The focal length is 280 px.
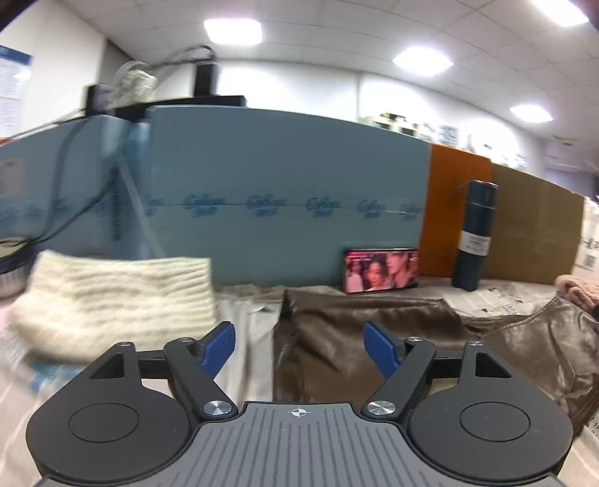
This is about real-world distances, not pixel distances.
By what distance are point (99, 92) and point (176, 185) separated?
30.6 centimetres

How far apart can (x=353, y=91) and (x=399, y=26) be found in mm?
1540

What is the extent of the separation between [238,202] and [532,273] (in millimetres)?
748

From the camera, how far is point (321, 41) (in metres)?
2.65

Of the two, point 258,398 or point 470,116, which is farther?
point 470,116

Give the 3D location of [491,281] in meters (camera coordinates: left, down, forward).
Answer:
(-0.449, 0.059, 0.548)

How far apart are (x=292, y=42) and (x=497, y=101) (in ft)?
10.74

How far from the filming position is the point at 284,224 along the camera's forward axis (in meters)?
0.40

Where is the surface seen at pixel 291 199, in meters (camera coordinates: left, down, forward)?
(0.015, -0.082, 0.395)

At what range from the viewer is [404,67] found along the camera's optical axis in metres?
3.03

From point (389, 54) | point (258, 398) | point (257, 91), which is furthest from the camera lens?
point (257, 91)

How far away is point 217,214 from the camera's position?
14.46 inches

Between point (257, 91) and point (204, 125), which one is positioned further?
point (257, 91)

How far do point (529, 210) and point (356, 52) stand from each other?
341.4 centimetres

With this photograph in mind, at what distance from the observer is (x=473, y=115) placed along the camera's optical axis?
3642 mm

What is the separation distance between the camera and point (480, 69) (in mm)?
2376

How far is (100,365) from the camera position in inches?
2.75

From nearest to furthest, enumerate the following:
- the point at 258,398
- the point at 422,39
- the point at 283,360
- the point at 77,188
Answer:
the point at 258,398 < the point at 283,360 < the point at 77,188 < the point at 422,39

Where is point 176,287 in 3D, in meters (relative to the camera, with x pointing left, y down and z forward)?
(0.132, 0.032, 0.274)

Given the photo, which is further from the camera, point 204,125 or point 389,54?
point 389,54

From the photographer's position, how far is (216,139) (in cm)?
33.8

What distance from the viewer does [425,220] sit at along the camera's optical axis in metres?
0.54

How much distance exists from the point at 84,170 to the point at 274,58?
12.930 ft
